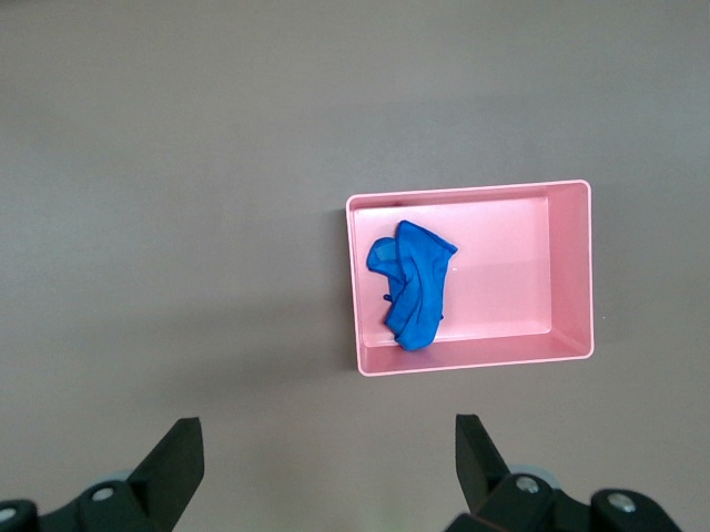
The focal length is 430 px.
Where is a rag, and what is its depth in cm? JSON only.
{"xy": [411, 283], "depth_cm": 63.7}
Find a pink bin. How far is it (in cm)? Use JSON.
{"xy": [521, 266], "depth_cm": 66.2}
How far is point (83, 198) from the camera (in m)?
0.64
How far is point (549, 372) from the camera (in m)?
0.68
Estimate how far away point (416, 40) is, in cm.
62.2
